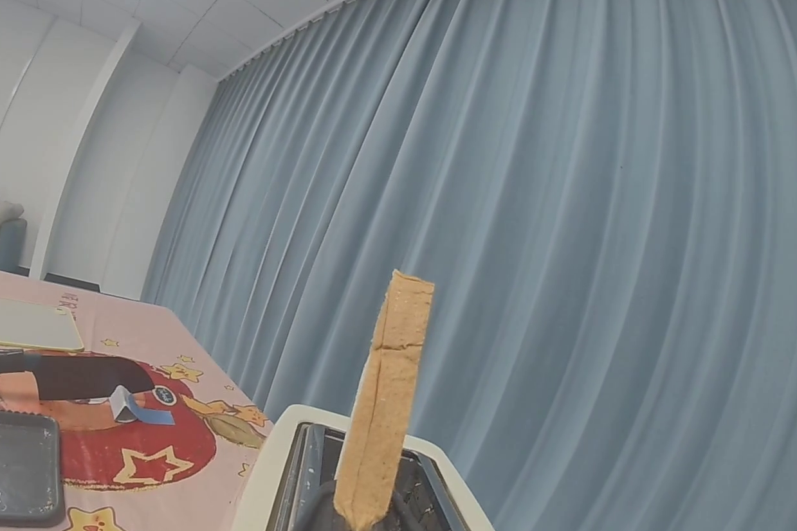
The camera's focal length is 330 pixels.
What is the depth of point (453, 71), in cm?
106.2
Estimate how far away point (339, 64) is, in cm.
152.7
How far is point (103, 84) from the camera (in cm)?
227.7
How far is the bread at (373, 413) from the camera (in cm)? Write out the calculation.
Actual span ≈ 1.5 cm
Edges: (353, 408), (410, 422)
Span in the image = √((410 - 353)² + (422 - 408)²) = 59 px
Depth = focal length × actual span / span in the image = 330 × 1.5 / 59 = 8.4 cm
